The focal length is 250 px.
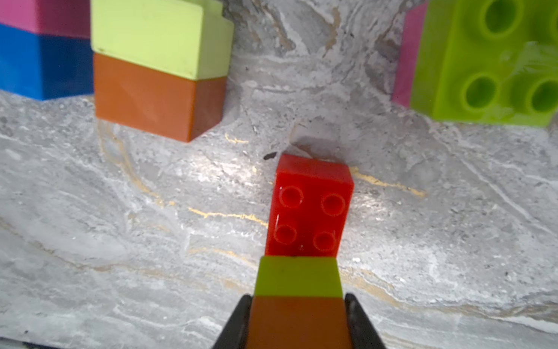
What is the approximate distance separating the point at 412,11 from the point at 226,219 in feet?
0.367

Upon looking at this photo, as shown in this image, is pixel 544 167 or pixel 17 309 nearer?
pixel 544 167

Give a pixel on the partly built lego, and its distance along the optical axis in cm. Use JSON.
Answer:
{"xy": [28, 22], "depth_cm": 7.7}

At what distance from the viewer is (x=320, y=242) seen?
10.0 centimetres

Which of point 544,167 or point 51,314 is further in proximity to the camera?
point 51,314

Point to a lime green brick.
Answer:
[299, 276]

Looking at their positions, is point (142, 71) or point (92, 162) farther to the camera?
point (92, 162)

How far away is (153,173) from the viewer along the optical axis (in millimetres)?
124

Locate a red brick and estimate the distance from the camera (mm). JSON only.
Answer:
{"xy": [312, 210], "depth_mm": 96}

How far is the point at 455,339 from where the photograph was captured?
14.0 centimetres

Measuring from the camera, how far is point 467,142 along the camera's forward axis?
0.101 meters

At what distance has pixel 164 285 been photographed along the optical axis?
14.8 centimetres

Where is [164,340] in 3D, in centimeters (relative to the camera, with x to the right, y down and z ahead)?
(-6.9, 9.4, 16.4)

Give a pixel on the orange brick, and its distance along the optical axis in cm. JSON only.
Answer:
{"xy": [299, 331], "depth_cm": 7.3}

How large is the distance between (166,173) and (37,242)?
8.6cm

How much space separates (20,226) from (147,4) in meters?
0.140

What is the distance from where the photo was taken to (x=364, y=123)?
10.4cm

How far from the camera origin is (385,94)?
9.8cm

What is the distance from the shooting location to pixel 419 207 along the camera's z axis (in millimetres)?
114

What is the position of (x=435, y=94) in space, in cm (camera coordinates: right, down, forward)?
(4.3, -2.0, 6.4)

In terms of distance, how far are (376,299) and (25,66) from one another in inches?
6.61
